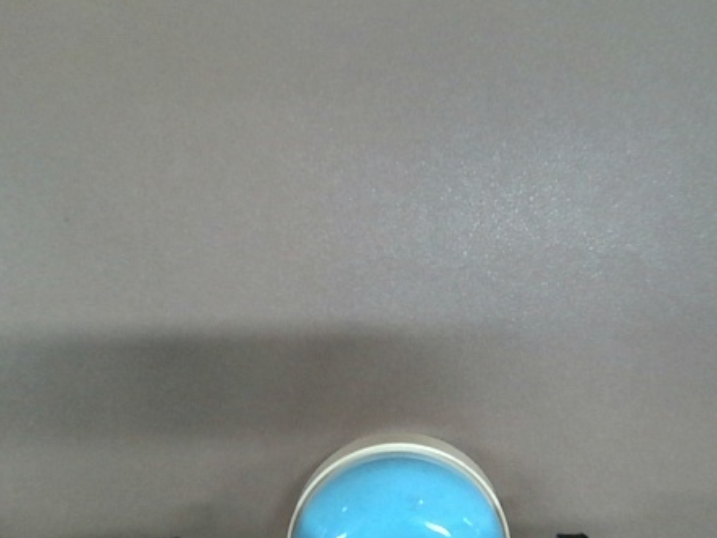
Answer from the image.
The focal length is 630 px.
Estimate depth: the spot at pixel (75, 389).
Roughly 7.3 inches.
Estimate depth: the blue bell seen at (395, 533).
Roughly 5.5 inches.
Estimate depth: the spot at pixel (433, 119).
Roughly 7.2 inches.
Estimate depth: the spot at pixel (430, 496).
Roughly 5.7 inches.
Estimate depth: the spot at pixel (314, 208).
Roughly 7.2 inches.
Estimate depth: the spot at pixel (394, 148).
Roughly 7.2 inches.
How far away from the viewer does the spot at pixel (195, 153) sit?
Roughly 7.3 inches.
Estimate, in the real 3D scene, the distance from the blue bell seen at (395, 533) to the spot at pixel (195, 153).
Roughly 4.6 inches.
